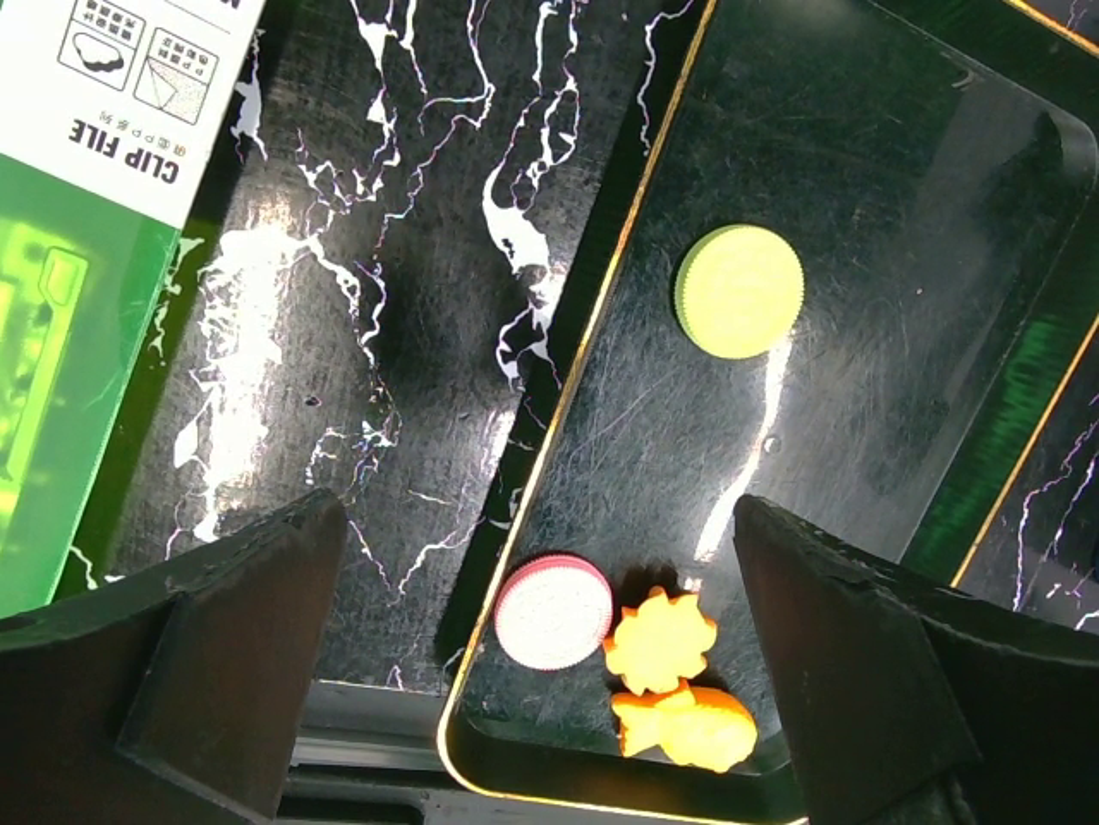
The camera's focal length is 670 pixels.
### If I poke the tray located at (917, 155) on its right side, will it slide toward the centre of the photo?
Yes.

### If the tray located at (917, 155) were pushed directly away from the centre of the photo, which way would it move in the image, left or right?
Right.

